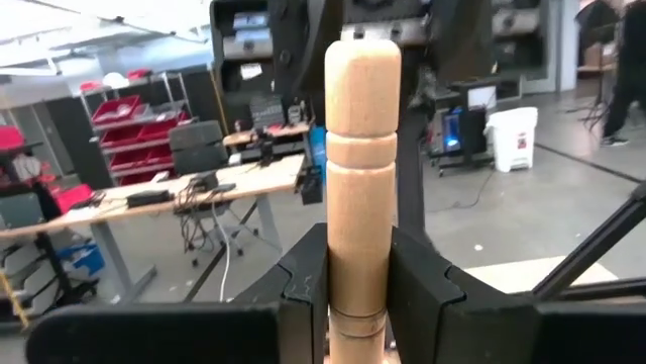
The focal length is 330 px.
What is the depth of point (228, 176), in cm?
221.8
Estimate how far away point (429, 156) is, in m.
4.116
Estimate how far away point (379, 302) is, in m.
0.089
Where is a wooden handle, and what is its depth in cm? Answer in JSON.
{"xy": [361, 61], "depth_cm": 6.9}
